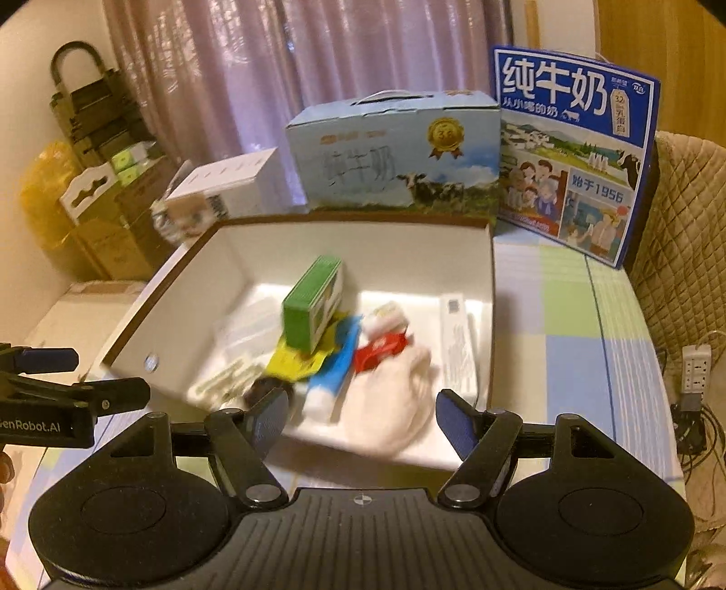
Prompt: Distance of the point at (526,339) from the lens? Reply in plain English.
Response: Its depth is about 344 millimetres.

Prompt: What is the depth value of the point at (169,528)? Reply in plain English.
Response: Maybe 42 millimetres.

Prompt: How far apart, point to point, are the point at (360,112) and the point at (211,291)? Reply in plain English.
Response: 299 millimetres or so.

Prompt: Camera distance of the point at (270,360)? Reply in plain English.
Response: Approximately 375 millimetres.

